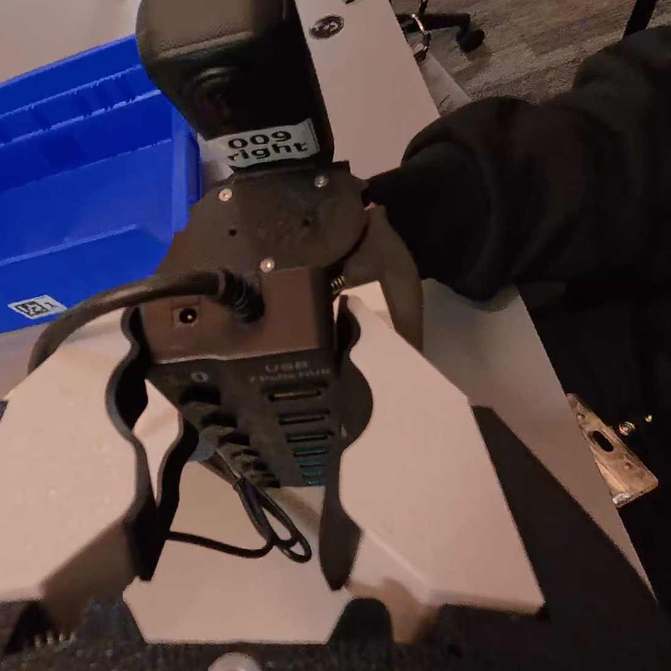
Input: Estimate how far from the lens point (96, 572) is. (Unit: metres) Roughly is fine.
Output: 0.06 m.
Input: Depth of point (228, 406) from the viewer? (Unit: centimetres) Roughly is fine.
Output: 12 cm.
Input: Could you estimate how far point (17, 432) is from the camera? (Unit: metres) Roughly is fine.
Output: 0.08 m.
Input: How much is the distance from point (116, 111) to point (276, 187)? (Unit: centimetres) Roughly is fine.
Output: 34 cm.
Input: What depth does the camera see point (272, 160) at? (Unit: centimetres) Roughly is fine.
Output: 20 cm.
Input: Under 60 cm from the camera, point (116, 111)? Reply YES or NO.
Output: YES.
